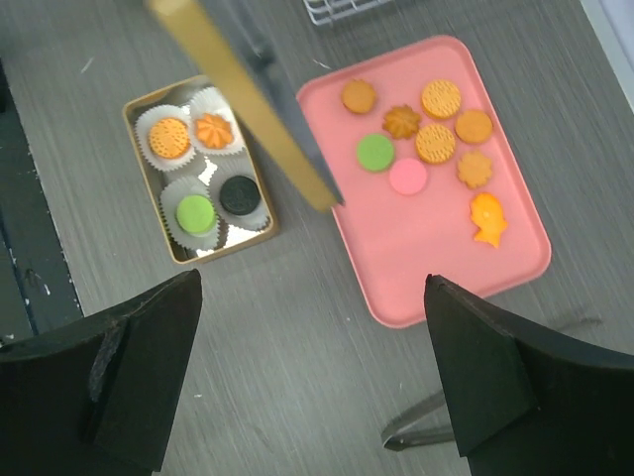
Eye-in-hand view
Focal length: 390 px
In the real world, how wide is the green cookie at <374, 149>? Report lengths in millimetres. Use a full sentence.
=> The width of the green cookie at <374, 149> is 43 mm.
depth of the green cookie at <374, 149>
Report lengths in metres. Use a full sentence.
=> Measured from the camera, the green cookie at <374, 149> is 0.455 m away.
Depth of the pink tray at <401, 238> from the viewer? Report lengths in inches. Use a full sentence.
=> Relative to the camera, the pink tray at <401, 238> sits at a depth of 17.8 in.
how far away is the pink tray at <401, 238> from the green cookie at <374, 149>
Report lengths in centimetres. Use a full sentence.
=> The 3D distance between the green cookie at <374, 149> and the pink tray at <401, 238> comes to 10.9 cm.
